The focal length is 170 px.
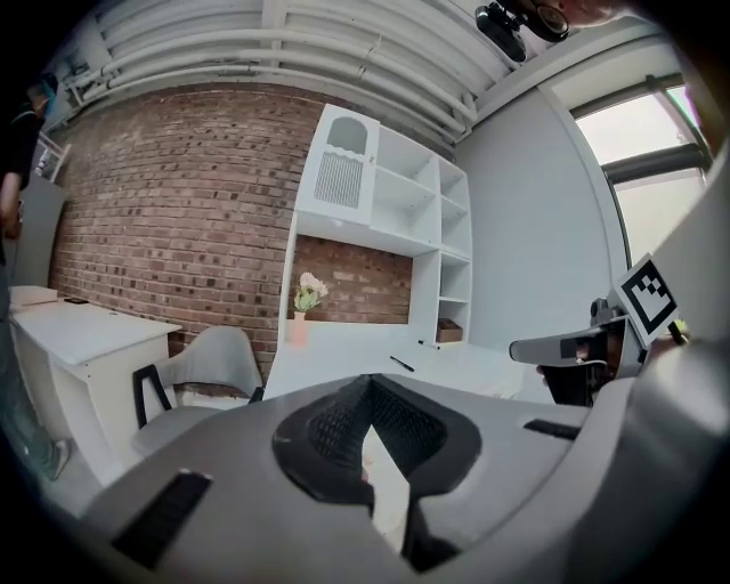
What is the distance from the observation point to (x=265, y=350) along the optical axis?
78.9 cm

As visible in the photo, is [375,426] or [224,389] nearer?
[375,426]

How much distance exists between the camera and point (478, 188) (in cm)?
119.7

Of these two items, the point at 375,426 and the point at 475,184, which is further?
the point at 475,184

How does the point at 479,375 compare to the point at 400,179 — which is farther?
the point at 400,179

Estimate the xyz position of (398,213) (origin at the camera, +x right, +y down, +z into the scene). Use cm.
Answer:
(19.4, -48.6, 103.6)

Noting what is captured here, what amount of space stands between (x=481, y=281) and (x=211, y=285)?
170.5cm

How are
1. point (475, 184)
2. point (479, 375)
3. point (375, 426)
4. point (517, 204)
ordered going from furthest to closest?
point (475, 184), point (517, 204), point (479, 375), point (375, 426)

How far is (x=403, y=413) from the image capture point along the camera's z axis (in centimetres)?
7.5

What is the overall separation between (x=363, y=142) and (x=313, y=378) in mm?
973

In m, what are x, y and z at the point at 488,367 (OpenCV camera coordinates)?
(0.447, 0.289, 0.530)

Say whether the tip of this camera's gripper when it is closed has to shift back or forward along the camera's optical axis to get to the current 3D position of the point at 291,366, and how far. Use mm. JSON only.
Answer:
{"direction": "forward", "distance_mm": 331}

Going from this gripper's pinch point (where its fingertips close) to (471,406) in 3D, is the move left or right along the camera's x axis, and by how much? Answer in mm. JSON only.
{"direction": "right", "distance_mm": 39}

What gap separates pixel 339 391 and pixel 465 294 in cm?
107.0

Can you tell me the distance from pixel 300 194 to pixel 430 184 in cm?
75.8

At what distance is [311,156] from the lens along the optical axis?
1.904ft

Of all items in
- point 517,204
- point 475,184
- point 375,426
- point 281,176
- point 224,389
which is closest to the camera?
point 375,426

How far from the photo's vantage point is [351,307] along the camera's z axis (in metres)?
0.976

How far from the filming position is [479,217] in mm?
1197

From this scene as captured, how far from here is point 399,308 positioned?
110.7 cm

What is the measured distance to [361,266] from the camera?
3.293 ft

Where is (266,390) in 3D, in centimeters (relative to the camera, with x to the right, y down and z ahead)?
(-21.3, 21.1, 30.0)

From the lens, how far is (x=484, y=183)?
1143mm

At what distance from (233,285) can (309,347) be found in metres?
0.518

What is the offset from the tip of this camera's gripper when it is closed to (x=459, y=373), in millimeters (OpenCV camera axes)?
(288, 219, 381)

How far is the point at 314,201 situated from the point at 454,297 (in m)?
0.962

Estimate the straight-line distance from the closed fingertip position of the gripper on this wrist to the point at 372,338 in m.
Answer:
0.835
